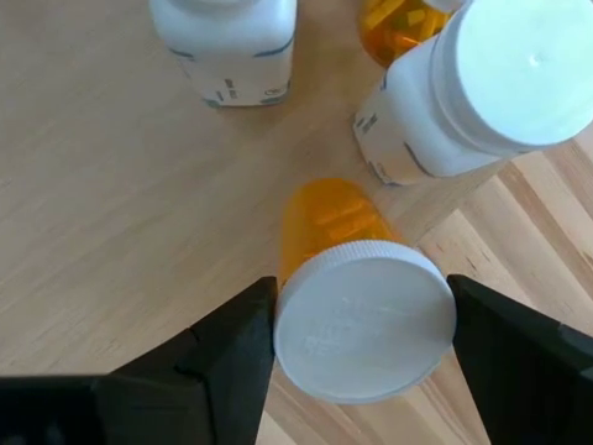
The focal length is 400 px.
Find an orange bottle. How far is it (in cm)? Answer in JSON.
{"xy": [400, 22], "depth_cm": 15.5}
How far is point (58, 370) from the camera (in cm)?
15.7
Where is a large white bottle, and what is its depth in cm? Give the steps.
Pixel: (227, 36)
Edge pixels: (174, 53), (290, 53)
Span in the image = 290 - 174 = 116 px
Real span ≈ 3.1 cm
Depth = focal length · real span / span in the image = 400 · 3.1 / 116 = 10.7 cm
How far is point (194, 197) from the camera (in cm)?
16.2
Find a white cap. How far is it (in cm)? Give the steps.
Pixel: (367, 313)
Edge pixels: (277, 322), (455, 322)
Span in the image = 455 - 277 = 178 px
Real span ≈ 4.2 cm
Depth = focal length · real span / span in the image = 400 · 4.2 / 178 = 9.4 cm
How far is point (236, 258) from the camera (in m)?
0.165
